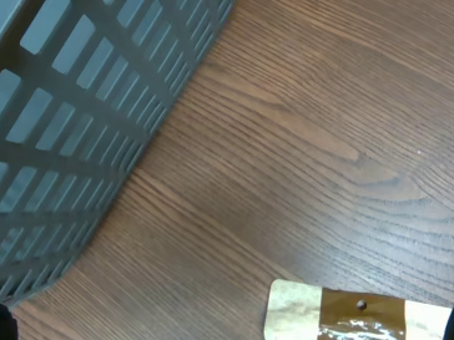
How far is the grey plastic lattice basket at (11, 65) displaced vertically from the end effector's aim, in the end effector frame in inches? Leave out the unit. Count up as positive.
1.9
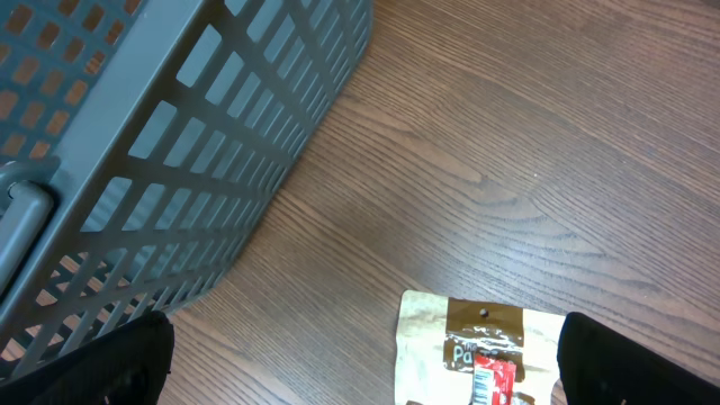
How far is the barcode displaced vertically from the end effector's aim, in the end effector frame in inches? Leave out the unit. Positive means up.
-7.9
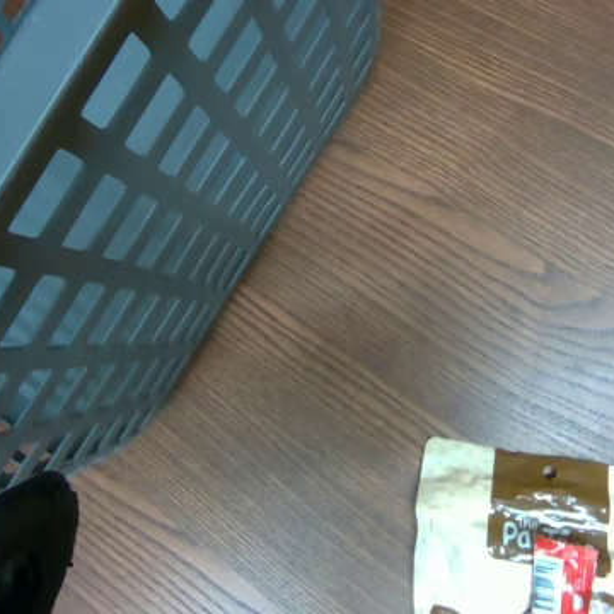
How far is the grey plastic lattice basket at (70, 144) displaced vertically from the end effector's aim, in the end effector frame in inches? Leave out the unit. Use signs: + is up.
1.9
